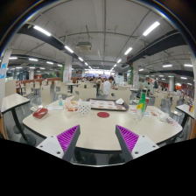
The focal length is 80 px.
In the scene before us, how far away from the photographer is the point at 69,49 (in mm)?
3414

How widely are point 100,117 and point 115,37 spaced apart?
4.285 metres

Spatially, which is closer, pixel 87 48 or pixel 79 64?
pixel 87 48

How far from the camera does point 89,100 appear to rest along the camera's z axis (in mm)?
854

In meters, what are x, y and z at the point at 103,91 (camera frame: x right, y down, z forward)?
(0.188, -0.222, 2.756)

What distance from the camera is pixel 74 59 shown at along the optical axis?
6774 mm

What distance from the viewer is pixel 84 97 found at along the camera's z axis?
3.482ft

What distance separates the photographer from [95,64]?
758.7cm

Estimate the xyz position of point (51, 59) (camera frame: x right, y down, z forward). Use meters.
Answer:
(-4.496, -3.645, 5.699)

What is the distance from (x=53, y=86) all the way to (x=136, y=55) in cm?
751.8

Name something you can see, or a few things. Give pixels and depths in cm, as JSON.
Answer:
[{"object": "white cup", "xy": [84, 109], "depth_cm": 48.0}, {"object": "red coaster", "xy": [103, 114], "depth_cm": 55.0}, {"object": "round table", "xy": [96, 125], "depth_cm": 40.0}, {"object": "green bottle", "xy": [142, 103], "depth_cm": 43.2}]

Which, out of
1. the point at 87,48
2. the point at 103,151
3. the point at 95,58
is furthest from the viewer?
the point at 95,58

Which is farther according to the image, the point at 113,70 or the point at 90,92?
the point at 113,70

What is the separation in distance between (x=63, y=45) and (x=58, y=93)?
2.914 meters

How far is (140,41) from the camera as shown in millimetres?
2809

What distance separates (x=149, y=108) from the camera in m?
0.714

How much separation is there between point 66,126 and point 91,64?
8154mm

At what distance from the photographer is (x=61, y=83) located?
8.423 ft
